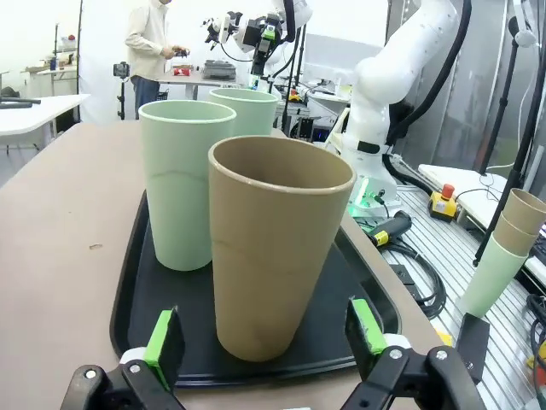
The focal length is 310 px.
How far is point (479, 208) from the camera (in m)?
0.771
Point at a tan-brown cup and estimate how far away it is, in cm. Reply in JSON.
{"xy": [281, 190], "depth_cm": 14.1}
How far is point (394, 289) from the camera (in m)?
0.325
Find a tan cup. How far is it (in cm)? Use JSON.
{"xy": [518, 243], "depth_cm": 39.3}
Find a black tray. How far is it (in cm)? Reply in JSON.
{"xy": [150, 288], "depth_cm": 27.8}
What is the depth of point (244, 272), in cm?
17.3
